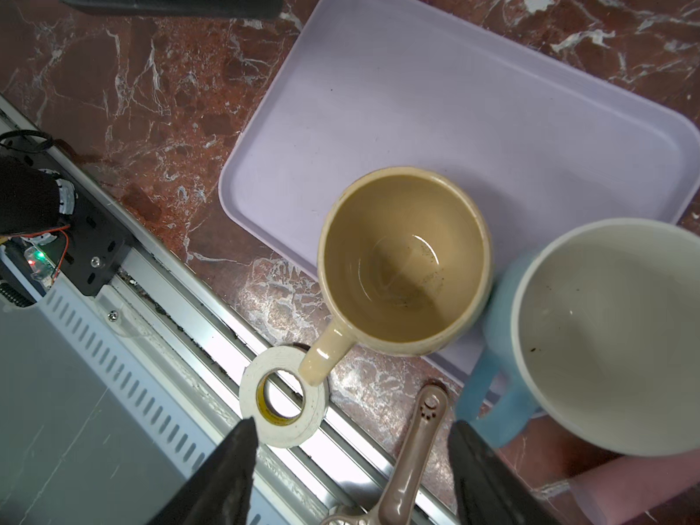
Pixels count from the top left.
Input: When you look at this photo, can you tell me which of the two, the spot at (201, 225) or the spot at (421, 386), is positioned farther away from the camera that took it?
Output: The spot at (201, 225), it's more distant.
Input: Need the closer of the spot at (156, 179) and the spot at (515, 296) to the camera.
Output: Looks like the spot at (515, 296).
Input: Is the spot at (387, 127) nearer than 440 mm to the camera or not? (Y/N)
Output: Y
